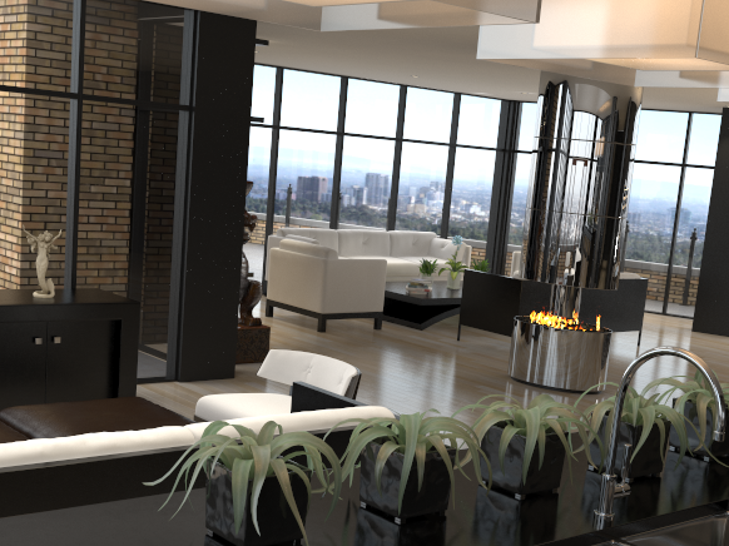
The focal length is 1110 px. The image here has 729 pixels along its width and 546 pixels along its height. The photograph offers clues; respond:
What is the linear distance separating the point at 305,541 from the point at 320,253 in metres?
9.17

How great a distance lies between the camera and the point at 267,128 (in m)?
13.4

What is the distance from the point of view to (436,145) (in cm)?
1521

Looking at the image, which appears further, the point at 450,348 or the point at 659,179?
the point at 659,179

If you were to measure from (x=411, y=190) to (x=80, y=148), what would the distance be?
7.80 meters

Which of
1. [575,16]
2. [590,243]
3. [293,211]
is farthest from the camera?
[293,211]

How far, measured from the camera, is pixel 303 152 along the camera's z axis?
1382cm

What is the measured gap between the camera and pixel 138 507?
227 cm

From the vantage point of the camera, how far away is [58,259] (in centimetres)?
773

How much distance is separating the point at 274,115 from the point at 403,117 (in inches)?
79.1

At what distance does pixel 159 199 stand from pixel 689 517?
20.1ft

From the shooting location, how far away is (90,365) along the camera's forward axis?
721 cm

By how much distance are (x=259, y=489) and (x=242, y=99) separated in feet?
21.8

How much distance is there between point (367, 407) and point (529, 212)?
5144mm

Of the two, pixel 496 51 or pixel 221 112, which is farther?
pixel 221 112

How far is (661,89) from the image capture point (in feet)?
38.1

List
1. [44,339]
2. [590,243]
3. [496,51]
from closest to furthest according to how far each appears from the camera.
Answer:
1. [496,51]
2. [44,339]
3. [590,243]

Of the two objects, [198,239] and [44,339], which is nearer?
[44,339]

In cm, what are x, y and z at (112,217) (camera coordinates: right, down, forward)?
(-179, -39, 794)

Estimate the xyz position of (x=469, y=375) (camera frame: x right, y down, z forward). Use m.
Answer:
(0.91, 0.89, 9.61)

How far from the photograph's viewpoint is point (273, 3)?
2.03 meters

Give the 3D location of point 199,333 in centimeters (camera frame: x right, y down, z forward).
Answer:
(-125, 46, 841)

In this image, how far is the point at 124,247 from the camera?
8.03 m
